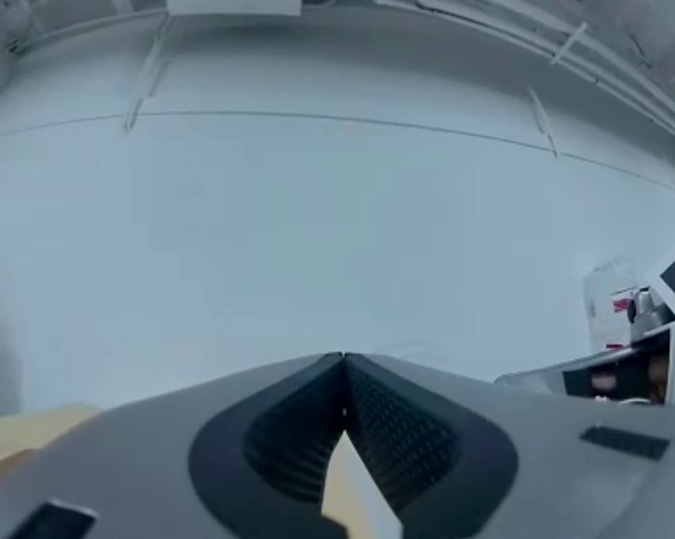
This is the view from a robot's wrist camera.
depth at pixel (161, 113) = 1114 mm.
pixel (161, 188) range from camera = 1038 mm.
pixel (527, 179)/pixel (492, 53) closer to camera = Pixel (527, 179).
